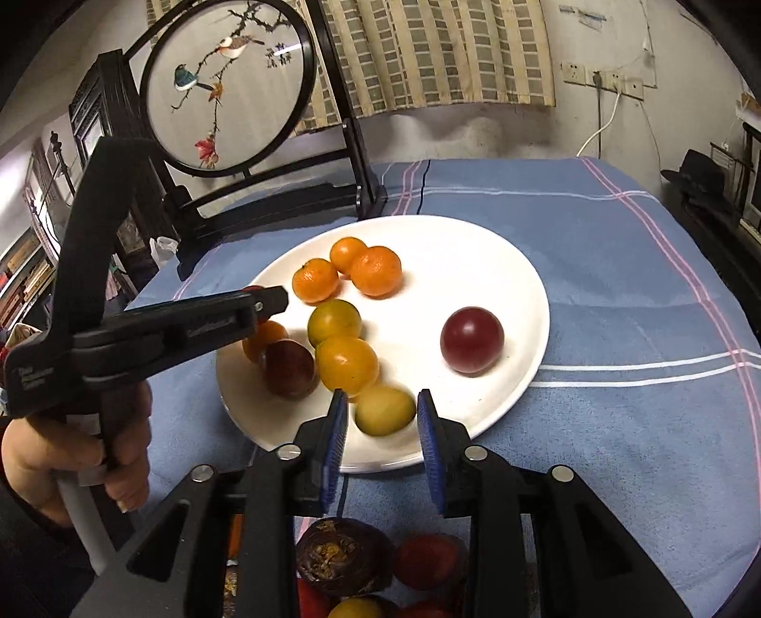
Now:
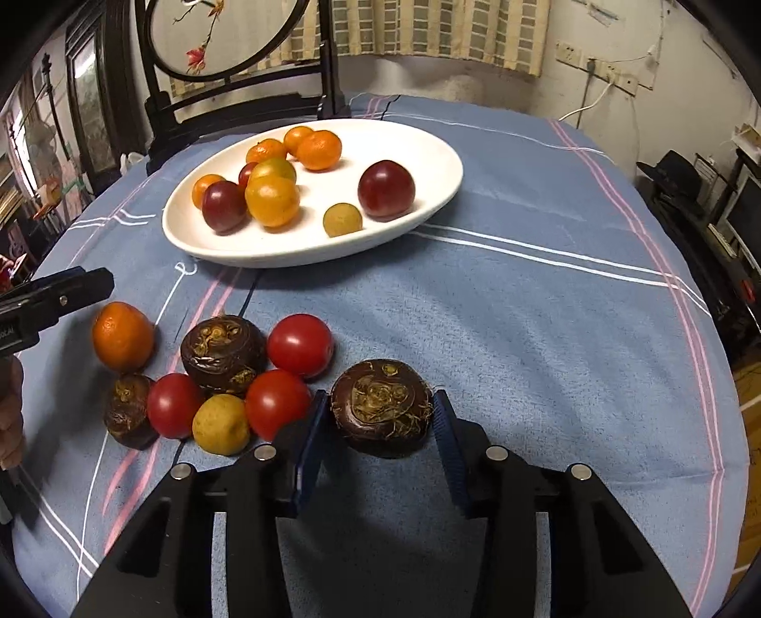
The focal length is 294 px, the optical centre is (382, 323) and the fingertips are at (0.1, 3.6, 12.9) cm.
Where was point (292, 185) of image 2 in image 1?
[365, 344]
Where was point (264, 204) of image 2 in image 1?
[341, 376]
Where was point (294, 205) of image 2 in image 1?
[373, 371]
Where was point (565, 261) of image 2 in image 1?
[647, 376]
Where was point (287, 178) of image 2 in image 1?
[356, 337]
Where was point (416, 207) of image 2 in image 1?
[508, 353]
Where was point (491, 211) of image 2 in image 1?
[572, 327]
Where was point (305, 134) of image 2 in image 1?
[355, 250]
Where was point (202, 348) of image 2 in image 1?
[322, 569]
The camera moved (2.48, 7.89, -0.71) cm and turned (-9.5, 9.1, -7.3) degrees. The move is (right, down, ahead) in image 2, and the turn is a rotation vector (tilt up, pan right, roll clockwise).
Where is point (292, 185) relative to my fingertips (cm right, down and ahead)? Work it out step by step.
Same point in image 1: (365, 344)
Lens distortion: too large to triangulate
Depth by eye ≈ 18.0 cm
Right of the camera ≈ -6.2 cm
Down from the camera ≈ -9.5 cm
Offset = (right, down, depth) − fingertips = (-6.2, -9.5, 18.0) − (0.1, 3.6, 12.9) = (-6.3, -13.1, 5.1) cm
Between the fingers? no
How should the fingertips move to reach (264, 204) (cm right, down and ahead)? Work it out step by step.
Same point in image 1: (341, 376)
Lens distortion: too large to triangulate
Depth by eye ≈ 17.5 cm
Right of the camera ≈ -7.9 cm
Down from the camera ≈ -8.0 cm
Offset = (right, down, depth) − fingertips = (-7.9, -8.0, 17.5) − (0.1, 3.6, 12.9) = (-8.0, -11.6, 4.6) cm
Between the fingers? no
